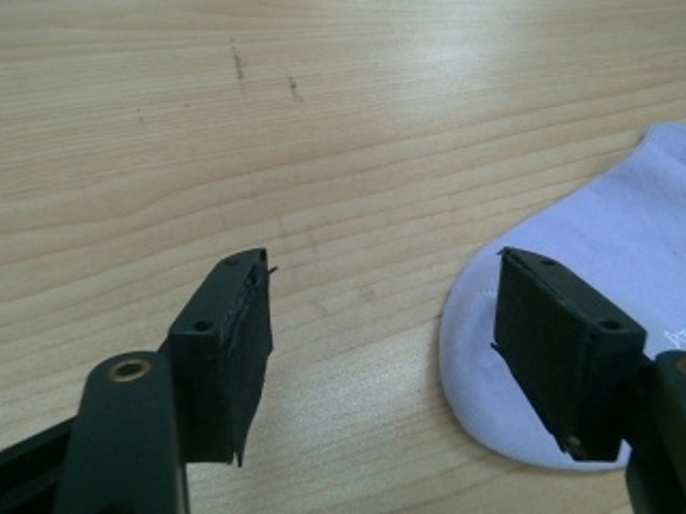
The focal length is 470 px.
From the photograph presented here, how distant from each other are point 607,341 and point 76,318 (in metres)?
0.140

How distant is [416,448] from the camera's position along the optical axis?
0.129 meters

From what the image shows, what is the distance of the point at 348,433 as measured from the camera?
0.426 ft

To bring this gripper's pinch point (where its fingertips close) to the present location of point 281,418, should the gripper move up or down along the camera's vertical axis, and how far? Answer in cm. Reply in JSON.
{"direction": "down", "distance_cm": 3.8}

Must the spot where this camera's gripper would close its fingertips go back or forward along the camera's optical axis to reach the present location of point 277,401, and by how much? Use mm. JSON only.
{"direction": "forward", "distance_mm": 19}

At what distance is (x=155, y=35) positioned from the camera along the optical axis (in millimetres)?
209

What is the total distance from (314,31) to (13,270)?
0.161 m

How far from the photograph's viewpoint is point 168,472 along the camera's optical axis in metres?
0.049

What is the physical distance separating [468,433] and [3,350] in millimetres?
137

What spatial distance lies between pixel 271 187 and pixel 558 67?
151 mm

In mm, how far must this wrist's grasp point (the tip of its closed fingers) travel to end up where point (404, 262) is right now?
48

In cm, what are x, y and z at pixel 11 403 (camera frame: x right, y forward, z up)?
(-9.2, 12.6, -4.1)

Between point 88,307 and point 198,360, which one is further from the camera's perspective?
point 88,307

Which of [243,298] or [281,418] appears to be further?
[281,418]

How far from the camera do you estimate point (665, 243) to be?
167 millimetres

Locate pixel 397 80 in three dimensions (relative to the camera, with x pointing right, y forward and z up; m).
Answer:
(0.024, 0.206, 0.078)

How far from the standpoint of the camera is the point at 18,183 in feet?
0.535

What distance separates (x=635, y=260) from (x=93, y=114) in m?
0.210

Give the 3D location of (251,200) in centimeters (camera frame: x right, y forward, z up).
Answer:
(-3.3, 16.7, 2.0)

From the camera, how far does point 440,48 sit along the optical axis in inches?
8.64

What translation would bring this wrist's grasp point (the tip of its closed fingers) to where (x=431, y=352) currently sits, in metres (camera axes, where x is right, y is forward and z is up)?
(0.019, 0.030, -0.022)

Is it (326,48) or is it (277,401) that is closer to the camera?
(277,401)

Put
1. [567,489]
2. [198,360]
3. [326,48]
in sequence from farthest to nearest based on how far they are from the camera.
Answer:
[326,48], [567,489], [198,360]

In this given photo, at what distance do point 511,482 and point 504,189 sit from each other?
103 millimetres

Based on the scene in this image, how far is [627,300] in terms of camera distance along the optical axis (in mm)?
154

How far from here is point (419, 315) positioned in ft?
0.492

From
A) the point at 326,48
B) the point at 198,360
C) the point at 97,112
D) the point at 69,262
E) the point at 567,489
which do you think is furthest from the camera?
the point at 326,48
